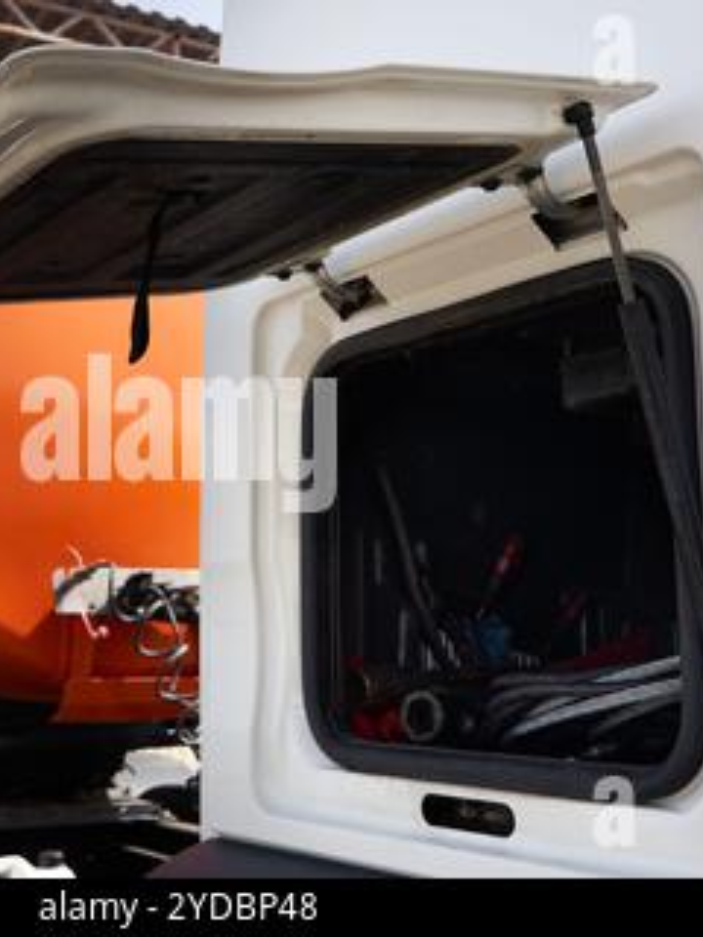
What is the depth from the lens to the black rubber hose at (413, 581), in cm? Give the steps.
Edges: (375, 469), (451, 670)
Real size across the line of sight: about 32.2 cm
Apparent size = sqrt((451 - 375)^2 + (670 - 469)^2) = 215 px
Focal length: about 1390 px
Distance from the camera = focal length * real size / apparent size = 1390 * 32.2 / 215 = 208.2 cm
